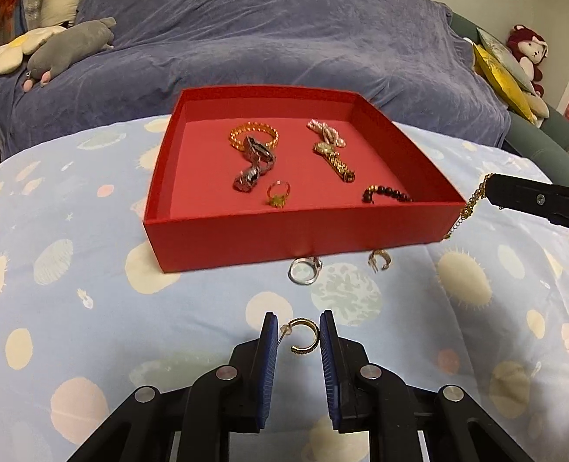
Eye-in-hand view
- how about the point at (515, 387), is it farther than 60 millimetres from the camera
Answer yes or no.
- yes
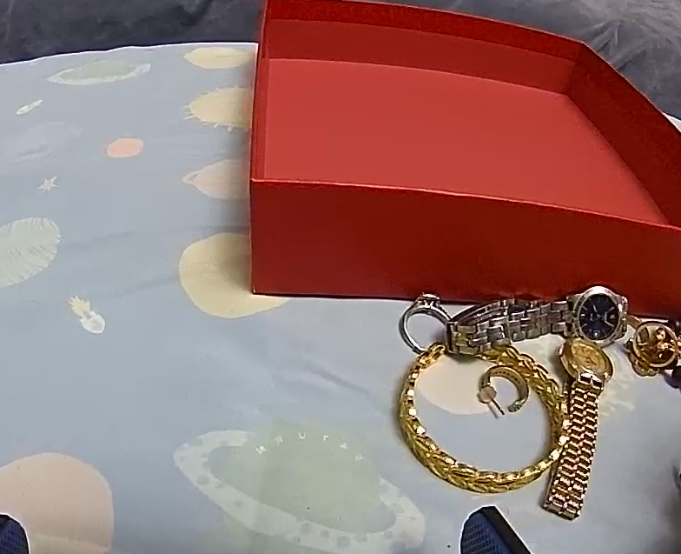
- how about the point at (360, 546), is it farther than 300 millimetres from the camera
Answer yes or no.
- no
